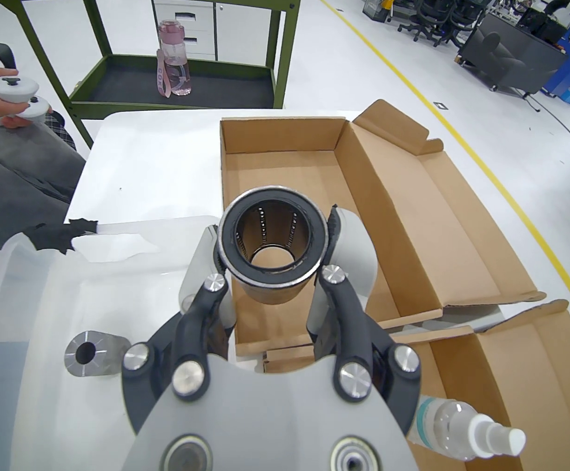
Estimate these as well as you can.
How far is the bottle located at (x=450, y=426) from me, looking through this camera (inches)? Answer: About 5.8 inches
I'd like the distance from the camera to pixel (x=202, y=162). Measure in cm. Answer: About 37.1 centimeters
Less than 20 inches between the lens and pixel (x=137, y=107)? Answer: No
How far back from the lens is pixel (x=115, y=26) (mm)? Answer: About 1998 millimeters
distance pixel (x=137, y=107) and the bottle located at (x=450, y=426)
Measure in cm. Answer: About 89.7 centimeters
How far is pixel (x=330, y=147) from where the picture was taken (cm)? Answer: About 40.7 centimeters
